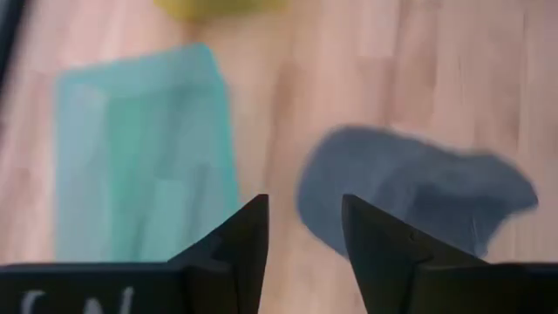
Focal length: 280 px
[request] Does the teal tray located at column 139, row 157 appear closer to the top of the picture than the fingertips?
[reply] Yes.
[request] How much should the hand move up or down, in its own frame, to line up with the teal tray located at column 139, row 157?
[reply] Move 6.6cm down.
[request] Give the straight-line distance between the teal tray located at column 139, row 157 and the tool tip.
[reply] The gap is 32.2cm.
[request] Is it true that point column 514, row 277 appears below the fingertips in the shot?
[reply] Yes.
